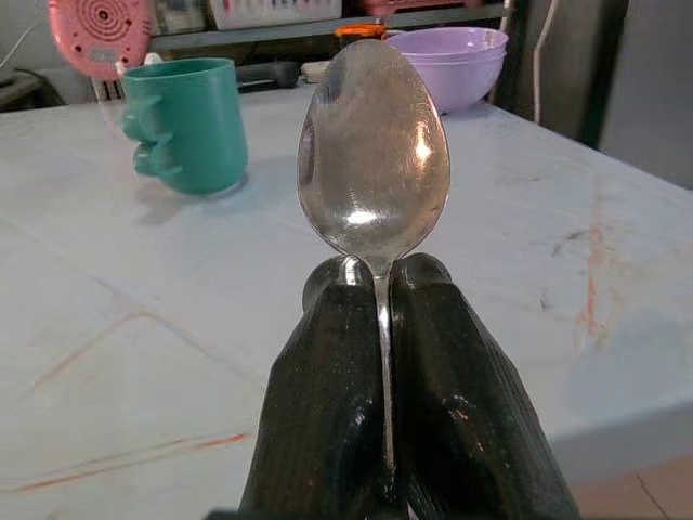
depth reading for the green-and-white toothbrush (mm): Green-and-white toothbrush not visible.
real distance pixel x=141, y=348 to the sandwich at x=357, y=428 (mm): Not visible.
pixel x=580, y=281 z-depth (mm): 227
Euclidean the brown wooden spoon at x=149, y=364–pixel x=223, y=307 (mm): No brown wooden spoon in view.
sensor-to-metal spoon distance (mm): 113
